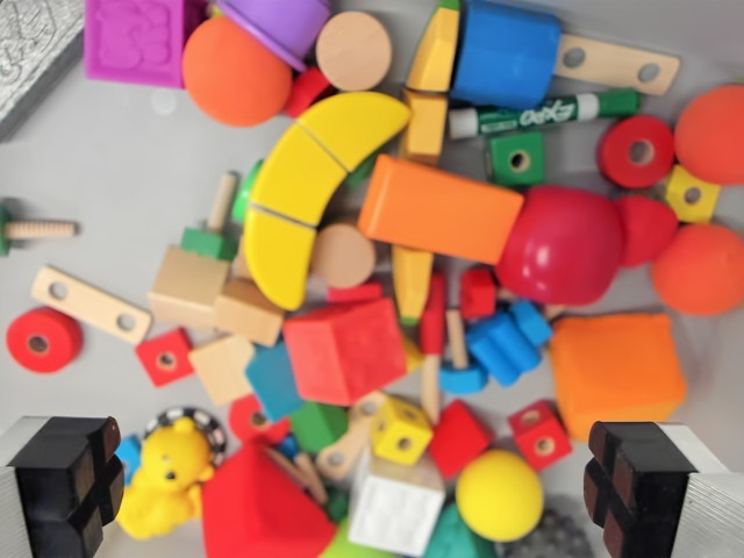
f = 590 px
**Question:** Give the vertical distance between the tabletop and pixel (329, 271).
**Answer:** It's 4.3 centimetres up.

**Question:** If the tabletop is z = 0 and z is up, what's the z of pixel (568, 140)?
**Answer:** Its height is 0.0 centimetres.

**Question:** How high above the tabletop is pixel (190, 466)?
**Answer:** Its height is 3.2 centimetres.

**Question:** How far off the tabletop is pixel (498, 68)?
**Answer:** Its height is 4.9 centimetres.

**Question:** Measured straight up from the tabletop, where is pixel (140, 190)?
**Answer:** Its height is 0.0 centimetres.

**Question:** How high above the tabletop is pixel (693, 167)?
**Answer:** Its height is 2.4 centimetres.

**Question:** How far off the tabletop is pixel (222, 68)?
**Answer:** Its height is 6.9 centimetres.

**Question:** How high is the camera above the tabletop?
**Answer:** It's 40.0 centimetres up.

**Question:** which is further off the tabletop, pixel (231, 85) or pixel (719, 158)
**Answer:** Pixel (231, 85) is higher.

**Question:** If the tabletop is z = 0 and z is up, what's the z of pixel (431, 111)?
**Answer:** Its height is 4.7 centimetres.

